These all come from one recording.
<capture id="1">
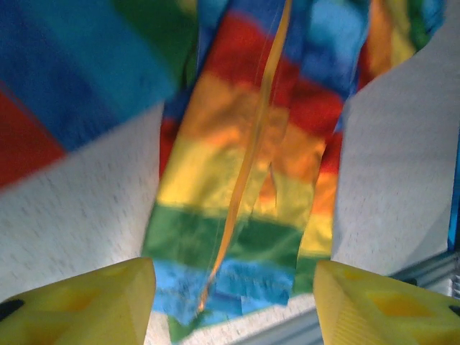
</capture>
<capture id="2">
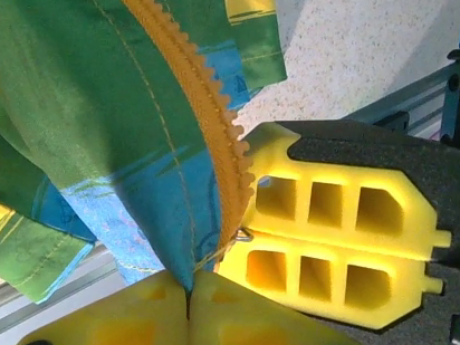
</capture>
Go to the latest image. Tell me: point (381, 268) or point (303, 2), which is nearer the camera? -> point (381, 268)
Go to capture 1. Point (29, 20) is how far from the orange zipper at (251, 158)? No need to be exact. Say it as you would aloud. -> twenty centimetres
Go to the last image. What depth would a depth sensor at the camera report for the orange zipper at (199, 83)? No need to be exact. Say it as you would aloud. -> ten centimetres
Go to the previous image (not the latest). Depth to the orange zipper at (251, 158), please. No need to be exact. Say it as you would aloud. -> twenty-six centimetres
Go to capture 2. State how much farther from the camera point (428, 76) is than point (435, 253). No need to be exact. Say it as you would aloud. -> forty-eight centimetres
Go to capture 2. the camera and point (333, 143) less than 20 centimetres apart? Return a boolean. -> true
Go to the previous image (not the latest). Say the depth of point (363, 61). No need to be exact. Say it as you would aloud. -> forty-one centimetres
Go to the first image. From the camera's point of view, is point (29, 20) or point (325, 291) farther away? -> point (29, 20)
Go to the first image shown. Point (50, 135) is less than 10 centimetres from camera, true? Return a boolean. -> false
